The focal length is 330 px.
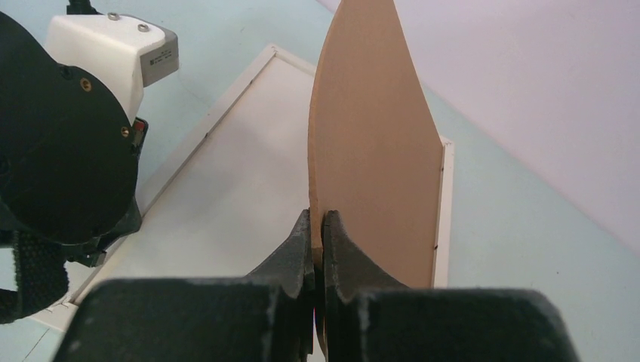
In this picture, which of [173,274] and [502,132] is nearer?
[173,274]

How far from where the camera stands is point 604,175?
561mm

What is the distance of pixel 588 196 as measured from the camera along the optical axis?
594 mm

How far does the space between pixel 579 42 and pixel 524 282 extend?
0.369m

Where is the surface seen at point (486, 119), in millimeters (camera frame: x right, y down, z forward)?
(315, -119, 624)

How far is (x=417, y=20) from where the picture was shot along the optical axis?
0.598m

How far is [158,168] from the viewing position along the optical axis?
1.147 ft

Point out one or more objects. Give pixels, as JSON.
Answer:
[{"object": "brown backing board", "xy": [370, 151]}]

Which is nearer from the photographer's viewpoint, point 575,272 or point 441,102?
point 575,272

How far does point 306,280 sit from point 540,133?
2.145ft

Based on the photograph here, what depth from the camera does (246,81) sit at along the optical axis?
18.43 inches

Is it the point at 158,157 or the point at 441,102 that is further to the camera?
the point at 441,102

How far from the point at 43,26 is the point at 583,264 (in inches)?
33.52

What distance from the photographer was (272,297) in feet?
0.116

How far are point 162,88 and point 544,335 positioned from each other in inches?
18.30

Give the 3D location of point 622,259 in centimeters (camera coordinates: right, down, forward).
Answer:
(53.4, 13.9, 57.4)

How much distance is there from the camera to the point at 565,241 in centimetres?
54.3

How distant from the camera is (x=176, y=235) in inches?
12.53
